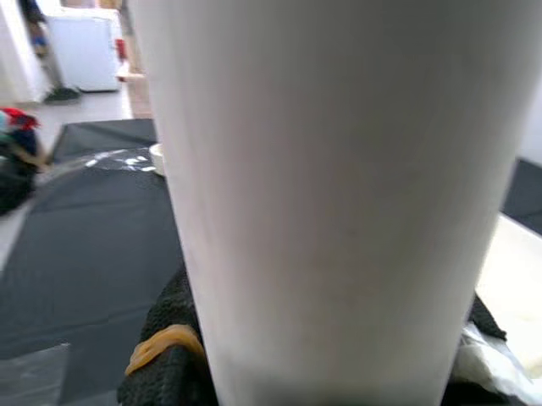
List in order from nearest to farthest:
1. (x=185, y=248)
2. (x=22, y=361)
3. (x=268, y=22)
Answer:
(x=268, y=22) → (x=185, y=248) → (x=22, y=361)

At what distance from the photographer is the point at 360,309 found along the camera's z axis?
0.055 m

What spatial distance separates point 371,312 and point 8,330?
1.116 ft

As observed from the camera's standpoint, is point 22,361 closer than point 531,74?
No

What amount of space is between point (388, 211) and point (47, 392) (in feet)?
0.956

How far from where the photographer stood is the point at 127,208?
1.469ft

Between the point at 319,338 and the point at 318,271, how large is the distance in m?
0.014

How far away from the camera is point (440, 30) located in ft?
0.129

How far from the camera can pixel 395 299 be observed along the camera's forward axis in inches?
2.16

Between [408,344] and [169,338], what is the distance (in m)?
0.043

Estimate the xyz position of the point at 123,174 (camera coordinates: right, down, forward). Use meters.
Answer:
(-0.231, -0.040, 0.525)

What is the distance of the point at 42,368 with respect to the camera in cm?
25.4

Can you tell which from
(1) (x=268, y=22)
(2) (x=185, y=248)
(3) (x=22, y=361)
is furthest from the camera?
(3) (x=22, y=361)

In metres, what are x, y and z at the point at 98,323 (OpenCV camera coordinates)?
(-0.149, 0.106, 0.290)

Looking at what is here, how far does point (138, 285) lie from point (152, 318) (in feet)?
0.950

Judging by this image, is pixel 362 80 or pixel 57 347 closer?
pixel 362 80

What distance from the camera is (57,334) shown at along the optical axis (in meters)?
0.280

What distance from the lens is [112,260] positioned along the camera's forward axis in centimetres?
36.0

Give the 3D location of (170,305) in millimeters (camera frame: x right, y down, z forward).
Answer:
(-20, 21, 68)

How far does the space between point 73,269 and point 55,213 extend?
12.7 cm

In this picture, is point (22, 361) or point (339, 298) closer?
point (339, 298)

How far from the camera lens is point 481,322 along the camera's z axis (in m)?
0.068

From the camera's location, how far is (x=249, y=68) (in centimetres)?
4.2
